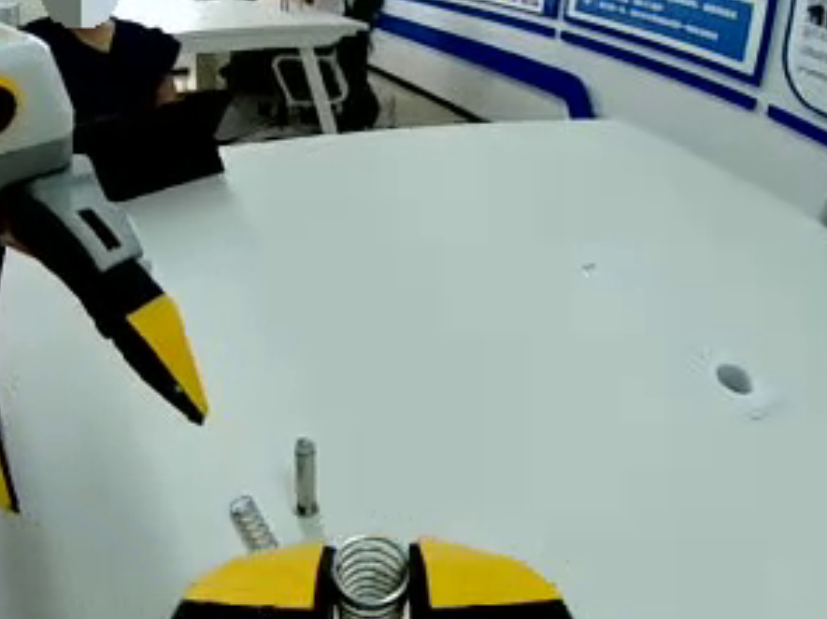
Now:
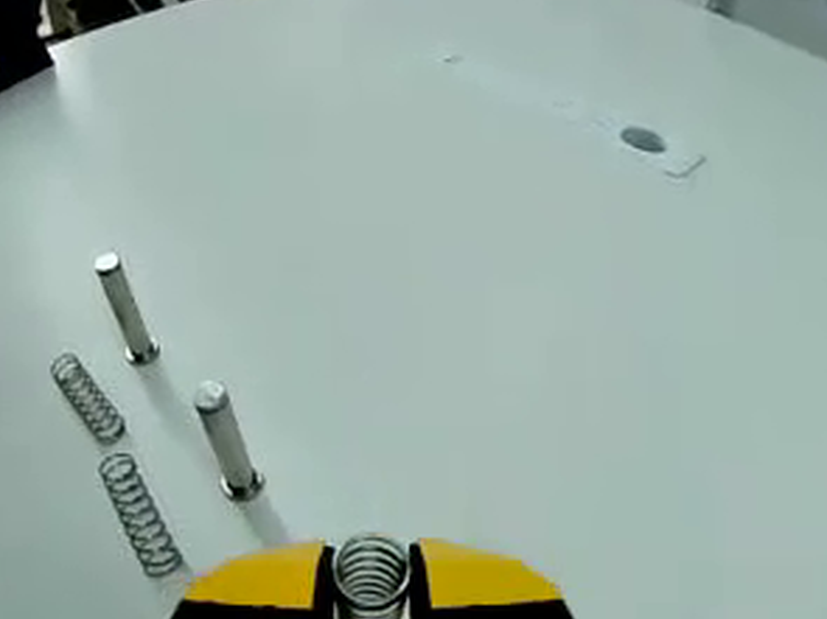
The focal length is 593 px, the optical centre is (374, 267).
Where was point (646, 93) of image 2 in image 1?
[748, 326]
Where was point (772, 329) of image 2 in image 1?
[793, 569]
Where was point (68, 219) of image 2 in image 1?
[241, 355]
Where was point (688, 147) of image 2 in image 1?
[773, 389]
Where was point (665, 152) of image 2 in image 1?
[751, 394]
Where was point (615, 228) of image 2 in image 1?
[692, 464]
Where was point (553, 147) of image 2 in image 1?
[659, 375]
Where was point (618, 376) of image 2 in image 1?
[663, 593]
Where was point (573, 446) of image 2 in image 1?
out of view
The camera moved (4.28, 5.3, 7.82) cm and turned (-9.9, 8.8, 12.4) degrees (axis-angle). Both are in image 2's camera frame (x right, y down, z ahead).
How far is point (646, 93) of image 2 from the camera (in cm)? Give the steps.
In image 1: (748, 326)
Lens distortion: too large to triangulate
Estimated depth: about 50.7 cm
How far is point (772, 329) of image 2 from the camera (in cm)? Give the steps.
In image 1: (793, 569)
Lens distortion: too large to triangulate
Estimated depth: about 27.1 cm
